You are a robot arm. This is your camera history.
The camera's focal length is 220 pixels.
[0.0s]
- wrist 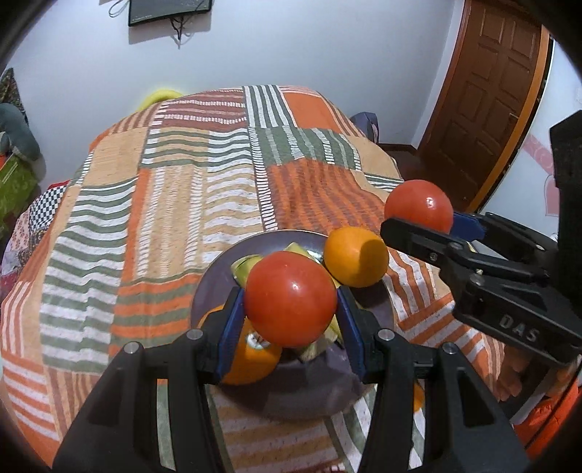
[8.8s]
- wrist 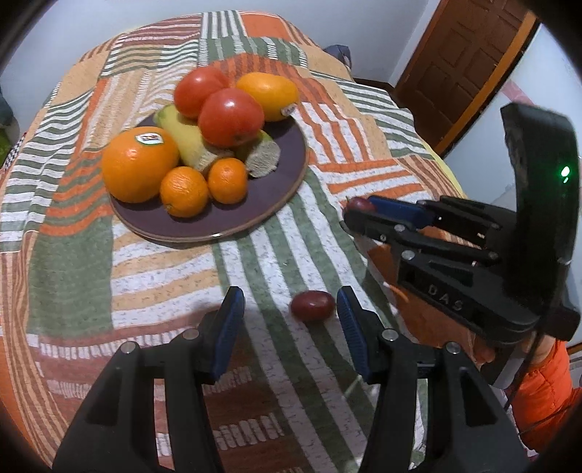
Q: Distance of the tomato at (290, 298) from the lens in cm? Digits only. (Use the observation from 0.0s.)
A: 9.4
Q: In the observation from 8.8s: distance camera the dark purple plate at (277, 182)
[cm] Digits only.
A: 17.9
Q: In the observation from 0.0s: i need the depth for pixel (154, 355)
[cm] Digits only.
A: 6.1
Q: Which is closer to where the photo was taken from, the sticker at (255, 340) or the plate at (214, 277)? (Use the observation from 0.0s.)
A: sticker
